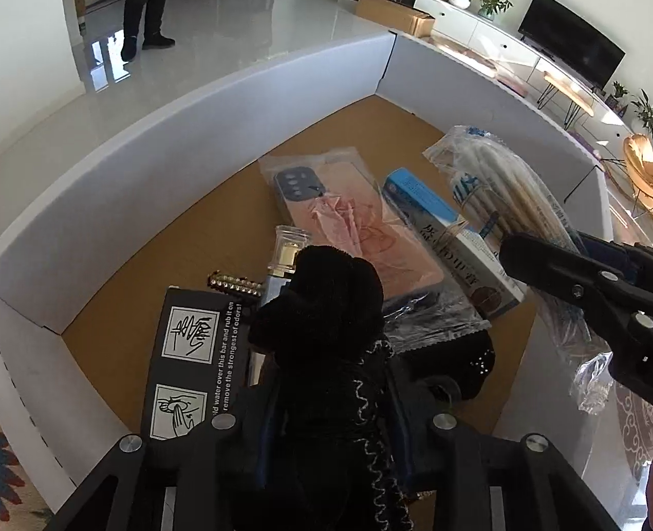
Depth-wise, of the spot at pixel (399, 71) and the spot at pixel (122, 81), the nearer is the spot at pixel (399, 71).
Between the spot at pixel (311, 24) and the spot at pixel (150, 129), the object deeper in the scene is the spot at pixel (311, 24).
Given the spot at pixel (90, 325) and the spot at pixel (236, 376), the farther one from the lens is the spot at pixel (90, 325).
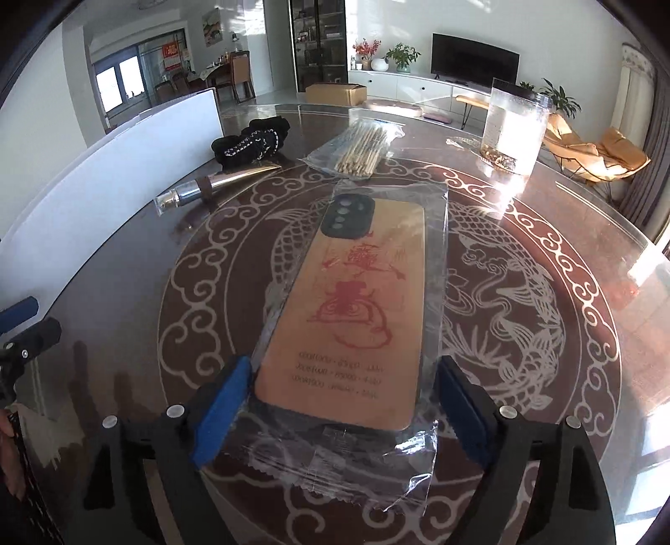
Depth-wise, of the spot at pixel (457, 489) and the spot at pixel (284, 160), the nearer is the spot at pixel (457, 489).
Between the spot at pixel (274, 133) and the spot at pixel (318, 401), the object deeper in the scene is the spot at pixel (274, 133).
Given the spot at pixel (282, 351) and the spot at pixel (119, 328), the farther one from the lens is the spot at pixel (119, 328).
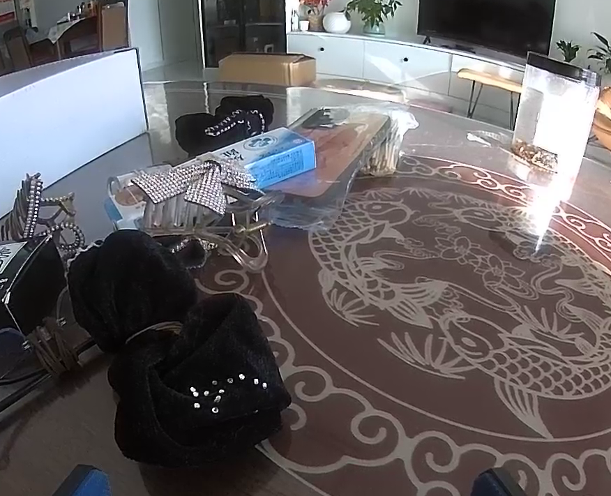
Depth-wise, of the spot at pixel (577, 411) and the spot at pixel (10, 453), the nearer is the spot at pixel (10, 453).
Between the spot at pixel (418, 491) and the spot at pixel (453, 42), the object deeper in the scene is the spot at pixel (453, 42).
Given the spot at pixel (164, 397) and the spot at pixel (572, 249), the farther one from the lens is the spot at pixel (572, 249).
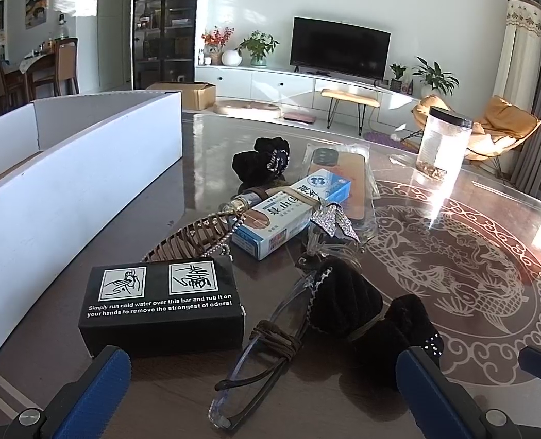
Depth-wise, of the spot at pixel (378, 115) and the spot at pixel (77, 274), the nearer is the spot at pixel (77, 274).
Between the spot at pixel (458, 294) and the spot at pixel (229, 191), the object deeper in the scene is the spot at pixel (229, 191).
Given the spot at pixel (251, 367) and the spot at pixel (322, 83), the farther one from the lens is the spot at pixel (322, 83).
